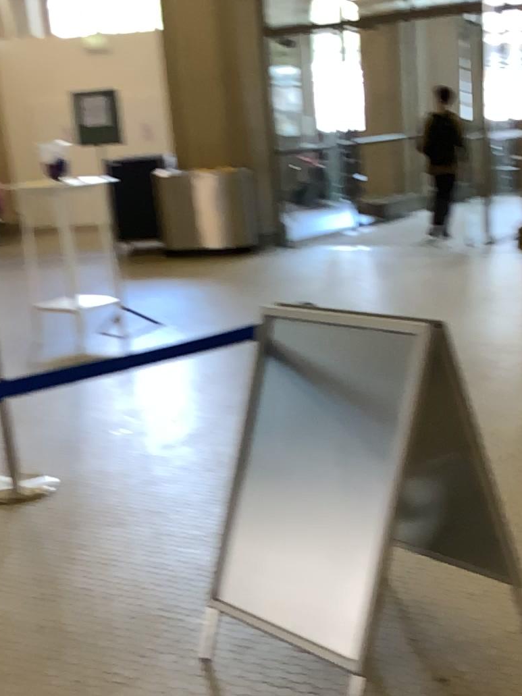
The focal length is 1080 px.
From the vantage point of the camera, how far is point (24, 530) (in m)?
4.29

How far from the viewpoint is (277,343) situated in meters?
3.00

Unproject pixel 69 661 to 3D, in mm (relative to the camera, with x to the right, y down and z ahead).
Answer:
(-565, 928, 3150)

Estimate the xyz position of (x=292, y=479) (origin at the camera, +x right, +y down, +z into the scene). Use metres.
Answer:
(0.09, 0.36, 2.91)

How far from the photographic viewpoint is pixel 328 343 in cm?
287

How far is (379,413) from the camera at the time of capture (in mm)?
2692

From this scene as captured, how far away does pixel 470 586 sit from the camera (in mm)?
3380

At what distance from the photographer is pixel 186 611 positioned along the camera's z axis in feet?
11.2

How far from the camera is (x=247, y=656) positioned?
10.1 feet

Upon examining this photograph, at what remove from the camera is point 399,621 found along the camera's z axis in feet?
10.6

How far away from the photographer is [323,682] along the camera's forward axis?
2887 millimetres
